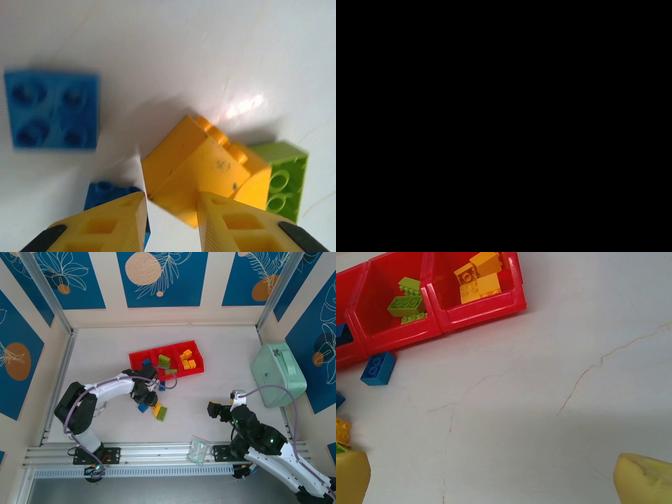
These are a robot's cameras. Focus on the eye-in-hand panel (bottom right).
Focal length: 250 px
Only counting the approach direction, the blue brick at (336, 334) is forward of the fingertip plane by 33.1 cm.
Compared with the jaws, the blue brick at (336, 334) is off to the left.
